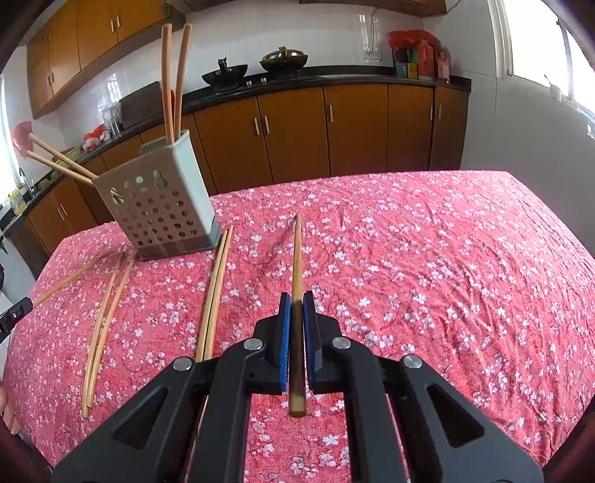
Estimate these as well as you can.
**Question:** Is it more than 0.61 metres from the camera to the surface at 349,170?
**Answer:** Yes.

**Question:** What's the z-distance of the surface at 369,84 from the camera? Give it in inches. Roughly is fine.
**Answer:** 43

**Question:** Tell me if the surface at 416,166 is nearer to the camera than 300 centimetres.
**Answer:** Yes.

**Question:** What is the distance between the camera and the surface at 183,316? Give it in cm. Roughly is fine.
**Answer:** 21

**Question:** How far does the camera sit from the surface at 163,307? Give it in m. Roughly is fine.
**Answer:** 0.22

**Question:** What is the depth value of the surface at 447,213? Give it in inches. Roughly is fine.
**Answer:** 11

